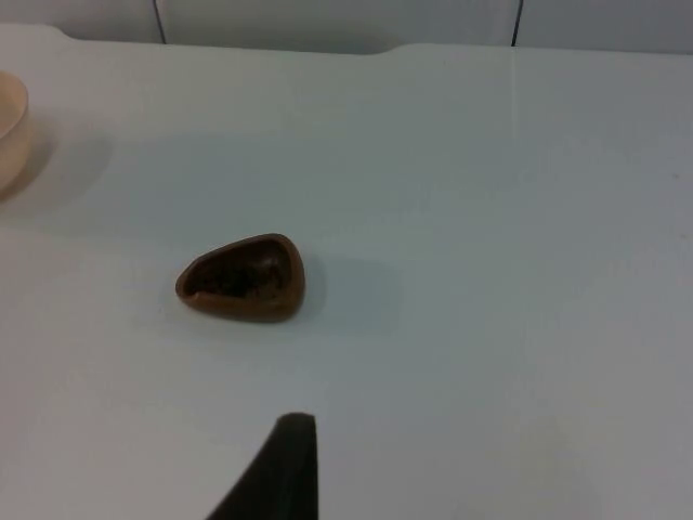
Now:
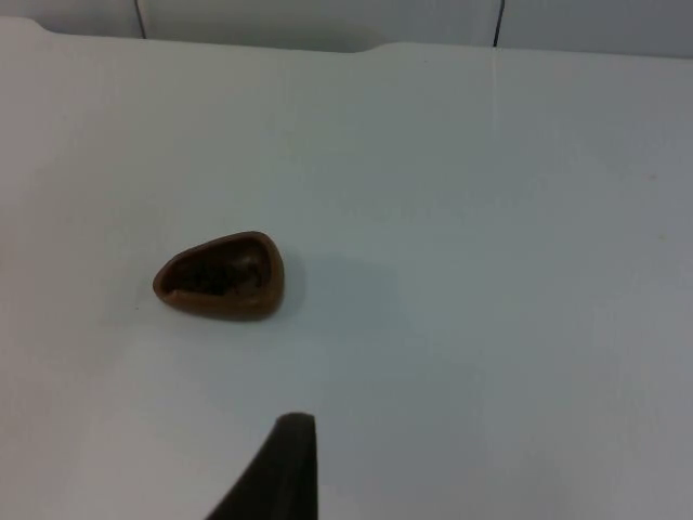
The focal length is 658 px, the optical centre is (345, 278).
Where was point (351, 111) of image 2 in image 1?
[368, 112]
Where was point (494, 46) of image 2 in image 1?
[511, 45]
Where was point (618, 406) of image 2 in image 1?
[638, 406]
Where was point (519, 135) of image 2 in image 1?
[536, 135]
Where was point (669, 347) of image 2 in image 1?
[689, 346]
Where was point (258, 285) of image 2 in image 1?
[278, 287]
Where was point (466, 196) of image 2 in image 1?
[483, 197]
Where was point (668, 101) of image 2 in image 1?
[686, 99]
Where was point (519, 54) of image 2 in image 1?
[535, 54]
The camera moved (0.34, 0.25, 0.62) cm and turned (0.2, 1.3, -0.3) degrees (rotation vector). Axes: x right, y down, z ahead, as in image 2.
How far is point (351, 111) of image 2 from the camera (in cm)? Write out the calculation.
In image 1: (368, 112)
Lens distortion: small
Without the rotation = (368, 112) rotated by (-0.2, -1.3, 0.3) degrees = (354, 115)
Parallax in y = 115 - 111 = 4 px, too small to triangulate
Depth by eye ~ 65.6 cm
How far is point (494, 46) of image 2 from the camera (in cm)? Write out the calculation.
In image 1: (511, 45)
Lens distortion: small
Without the rotation = (511, 45) rotated by (-0.2, -1.3, 0.3) degrees = (496, 50)
Parallax in y = 50 - 46 = 4 px, too small to triangulate
Depth by eye ~ 74.0 cm
